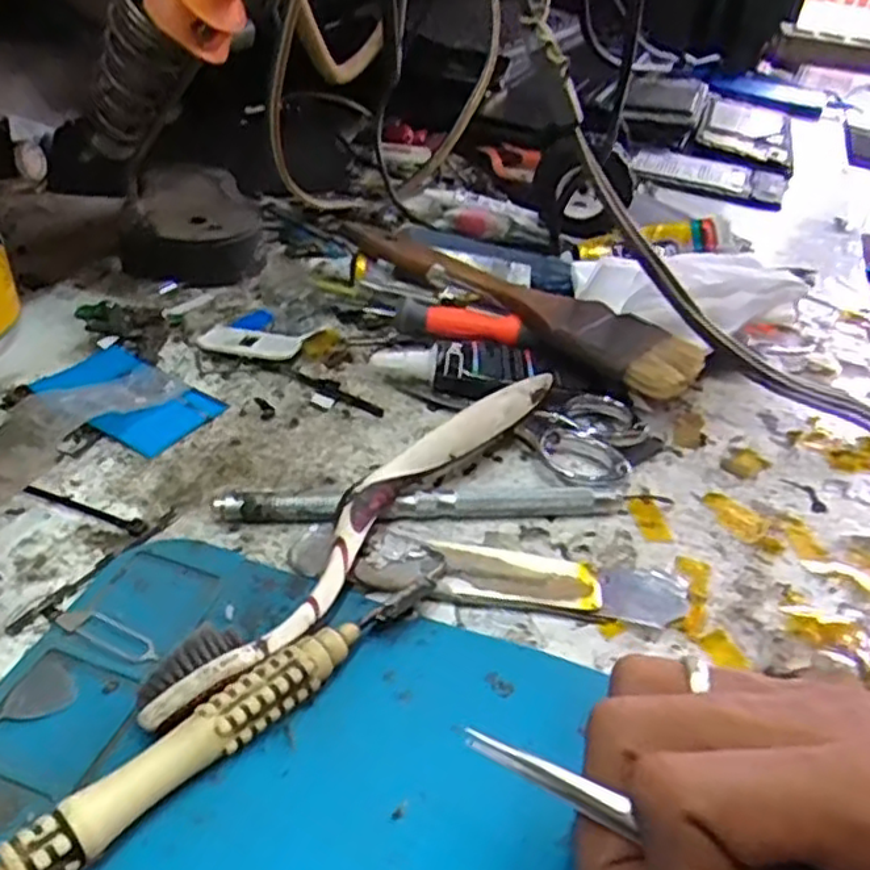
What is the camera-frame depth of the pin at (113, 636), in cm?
20.6
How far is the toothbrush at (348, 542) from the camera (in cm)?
23.7
